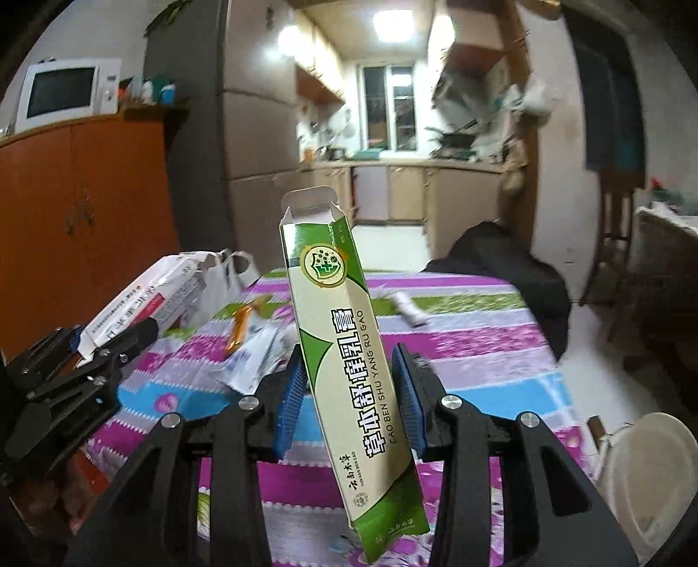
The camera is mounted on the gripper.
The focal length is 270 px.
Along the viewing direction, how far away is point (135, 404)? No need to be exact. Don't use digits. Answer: twenty-six centimetres
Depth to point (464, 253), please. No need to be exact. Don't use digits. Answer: one hundred thirty-five centimetres
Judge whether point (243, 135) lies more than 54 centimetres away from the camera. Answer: yes
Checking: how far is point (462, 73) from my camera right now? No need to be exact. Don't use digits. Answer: one hundred fifty-seven centimetres
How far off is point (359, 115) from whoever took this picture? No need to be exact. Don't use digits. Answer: three hundred one centimetres
